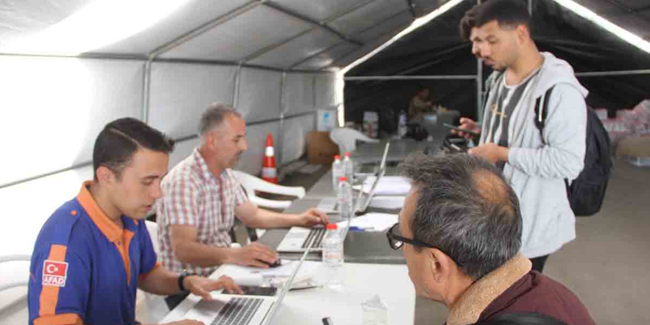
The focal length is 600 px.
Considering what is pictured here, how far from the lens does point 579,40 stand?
10354 millimetres

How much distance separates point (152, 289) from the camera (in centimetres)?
210

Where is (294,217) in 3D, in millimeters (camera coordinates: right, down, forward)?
(-148, 271, 2956)

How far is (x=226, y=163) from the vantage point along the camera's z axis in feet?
9.22

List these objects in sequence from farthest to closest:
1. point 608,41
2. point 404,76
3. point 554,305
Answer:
point 404,76
point 608,41
point 554,305

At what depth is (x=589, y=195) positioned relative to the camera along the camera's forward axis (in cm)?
234

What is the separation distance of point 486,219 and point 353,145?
22.1ft

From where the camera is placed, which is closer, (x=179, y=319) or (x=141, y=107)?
(x=179, y=319)

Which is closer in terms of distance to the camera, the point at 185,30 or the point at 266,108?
the point at 185,30

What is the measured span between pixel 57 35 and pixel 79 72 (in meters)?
0.48

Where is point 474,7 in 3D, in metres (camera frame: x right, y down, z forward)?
(0.64, -0.67, 2.61)

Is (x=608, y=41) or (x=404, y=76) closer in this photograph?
(x=608, y=41)

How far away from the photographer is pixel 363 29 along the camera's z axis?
8.21 m

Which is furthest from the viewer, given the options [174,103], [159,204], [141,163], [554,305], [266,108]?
[266,108]

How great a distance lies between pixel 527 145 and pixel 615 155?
8091mm

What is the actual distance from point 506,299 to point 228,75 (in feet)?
16.4

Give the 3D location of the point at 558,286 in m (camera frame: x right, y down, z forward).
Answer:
(0.47, 0.25, 1.23)

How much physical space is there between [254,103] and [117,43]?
340 centimetres

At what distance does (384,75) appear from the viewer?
11941 mm

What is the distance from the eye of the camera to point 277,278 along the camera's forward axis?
7.09 feet

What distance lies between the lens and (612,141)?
32.1ft

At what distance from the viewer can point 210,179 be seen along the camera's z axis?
2.72m

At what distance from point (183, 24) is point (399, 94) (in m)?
8.83
